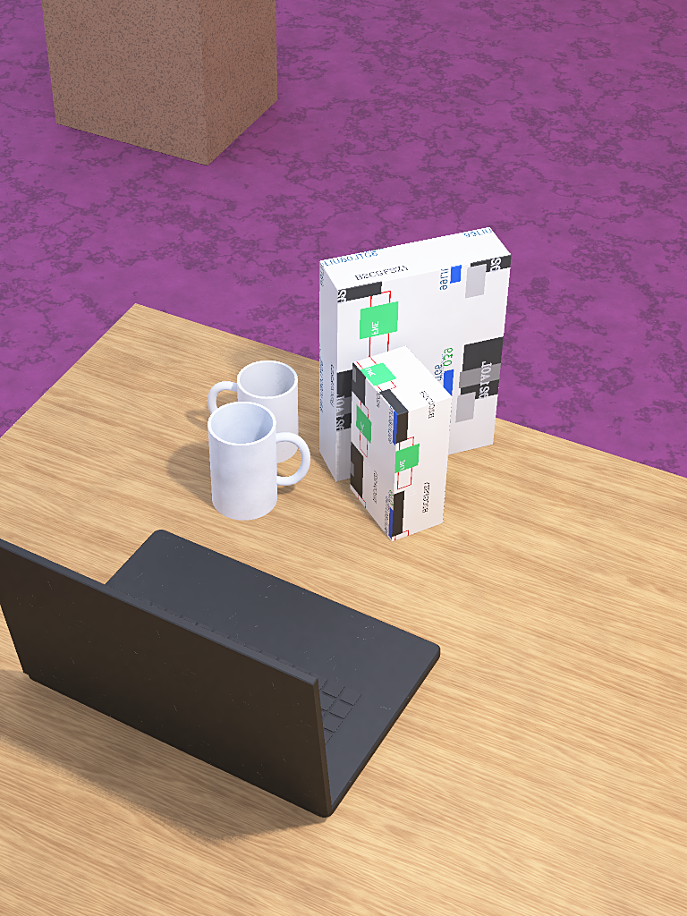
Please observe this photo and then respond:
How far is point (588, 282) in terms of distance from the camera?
364.3 cm

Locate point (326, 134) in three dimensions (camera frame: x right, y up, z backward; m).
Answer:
(-0.044, 0.823, -4.111)

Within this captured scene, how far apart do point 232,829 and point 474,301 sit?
2.007 feet

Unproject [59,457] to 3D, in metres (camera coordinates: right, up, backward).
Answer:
(-0.324, 0.001, -1.843)

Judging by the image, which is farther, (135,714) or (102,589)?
(135,714)

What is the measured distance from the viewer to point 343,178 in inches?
155.77

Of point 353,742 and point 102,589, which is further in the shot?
point 353,742

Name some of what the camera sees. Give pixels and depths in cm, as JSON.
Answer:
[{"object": "box", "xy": [423, 316], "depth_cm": 170.5}]

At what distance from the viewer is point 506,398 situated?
3331 mm

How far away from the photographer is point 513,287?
3.624 meters

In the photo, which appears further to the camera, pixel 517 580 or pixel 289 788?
pixel 517 580

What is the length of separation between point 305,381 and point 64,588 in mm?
606

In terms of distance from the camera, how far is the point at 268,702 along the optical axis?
137.1 cm

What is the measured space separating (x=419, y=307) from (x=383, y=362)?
70mm

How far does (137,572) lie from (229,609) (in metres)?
0.112

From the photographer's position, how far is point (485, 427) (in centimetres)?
184.5

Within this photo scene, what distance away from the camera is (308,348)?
3449 mm

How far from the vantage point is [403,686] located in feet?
5.183
